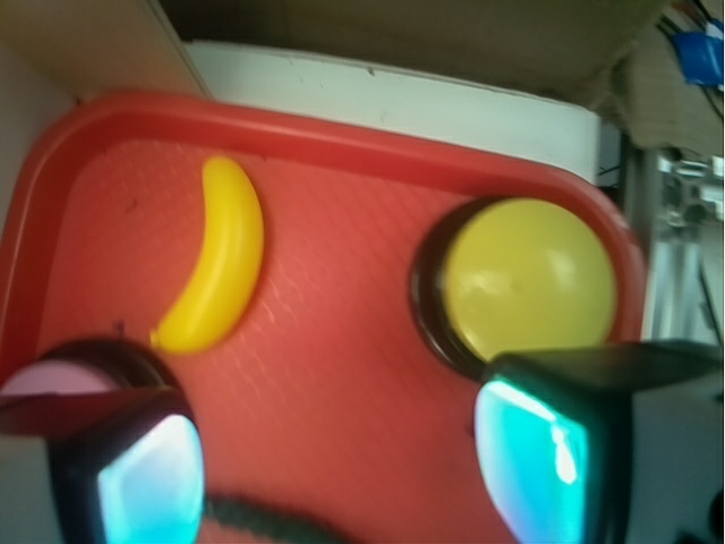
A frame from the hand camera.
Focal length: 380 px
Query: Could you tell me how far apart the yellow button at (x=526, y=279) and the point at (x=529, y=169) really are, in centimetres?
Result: 5.9 centimetres
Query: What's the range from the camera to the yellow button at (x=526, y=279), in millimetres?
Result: 137 millimetres
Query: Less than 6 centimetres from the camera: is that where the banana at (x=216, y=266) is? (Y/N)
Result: N
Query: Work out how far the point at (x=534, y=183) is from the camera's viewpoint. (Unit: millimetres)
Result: 165 millimetres
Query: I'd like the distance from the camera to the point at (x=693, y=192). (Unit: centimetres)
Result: 17.1 centimetres
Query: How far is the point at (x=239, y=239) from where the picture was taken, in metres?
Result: 0.156 metres
